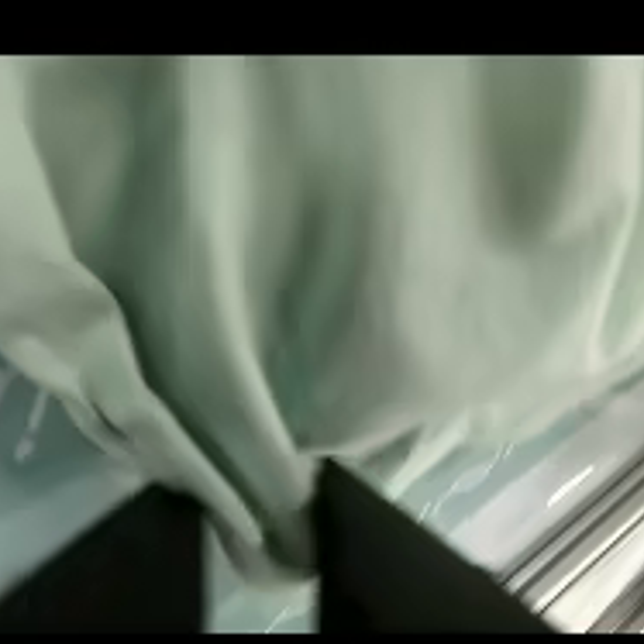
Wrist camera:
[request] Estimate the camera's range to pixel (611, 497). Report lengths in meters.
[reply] 0.392 m
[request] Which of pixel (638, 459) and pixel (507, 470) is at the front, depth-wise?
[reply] Pixel (507, 470)
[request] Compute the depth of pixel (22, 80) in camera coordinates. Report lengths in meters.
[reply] 0.122 m
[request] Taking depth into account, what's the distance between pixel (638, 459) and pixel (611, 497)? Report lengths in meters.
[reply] 0.024 m
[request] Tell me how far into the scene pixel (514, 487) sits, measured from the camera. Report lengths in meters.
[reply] 0.315 m
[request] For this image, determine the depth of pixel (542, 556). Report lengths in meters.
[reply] 0.361 m
